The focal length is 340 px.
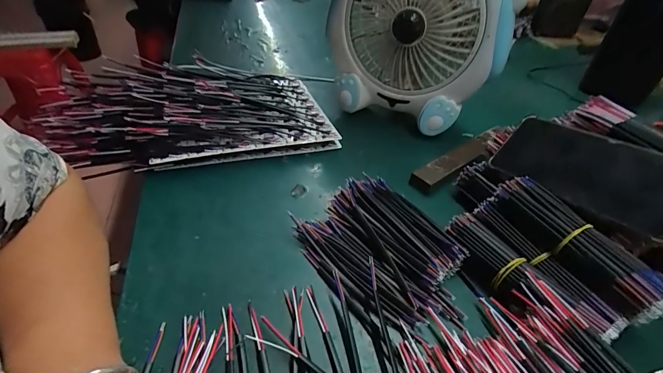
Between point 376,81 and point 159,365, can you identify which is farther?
point 376,81

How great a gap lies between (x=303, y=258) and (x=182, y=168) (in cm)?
20.5

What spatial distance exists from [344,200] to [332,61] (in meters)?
0.47

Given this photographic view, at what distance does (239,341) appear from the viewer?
261 millimetres

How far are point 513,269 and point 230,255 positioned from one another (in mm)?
259

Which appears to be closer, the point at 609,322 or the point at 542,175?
the point at 609,322

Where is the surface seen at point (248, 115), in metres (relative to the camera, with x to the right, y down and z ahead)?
(-0.113, -0.097, 0.472)

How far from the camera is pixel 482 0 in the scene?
1.271ft

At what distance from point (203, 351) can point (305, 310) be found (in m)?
0.08

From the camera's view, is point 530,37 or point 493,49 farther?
point 530,37

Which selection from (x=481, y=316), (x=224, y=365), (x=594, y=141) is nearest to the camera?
(x=224, y=365)

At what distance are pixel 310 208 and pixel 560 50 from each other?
814mm

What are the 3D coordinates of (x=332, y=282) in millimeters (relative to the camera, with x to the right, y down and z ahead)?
(1, 87, 312)

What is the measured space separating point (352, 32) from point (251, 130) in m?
0.22

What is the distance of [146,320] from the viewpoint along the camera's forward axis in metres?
0.28

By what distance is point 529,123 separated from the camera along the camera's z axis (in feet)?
1.22

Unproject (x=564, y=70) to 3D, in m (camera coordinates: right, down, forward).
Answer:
(0.518, -0.259, 0.764)

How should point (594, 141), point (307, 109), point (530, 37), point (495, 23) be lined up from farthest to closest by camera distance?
point (530, 37) → point (307, 109) → point (495, 23) → point (594, 141)

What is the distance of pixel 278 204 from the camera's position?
1.286 feet

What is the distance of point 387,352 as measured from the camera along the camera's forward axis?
0.884ft

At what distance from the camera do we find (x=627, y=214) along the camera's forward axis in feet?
0.96

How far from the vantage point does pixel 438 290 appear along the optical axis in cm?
30.1

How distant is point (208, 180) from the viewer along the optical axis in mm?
421
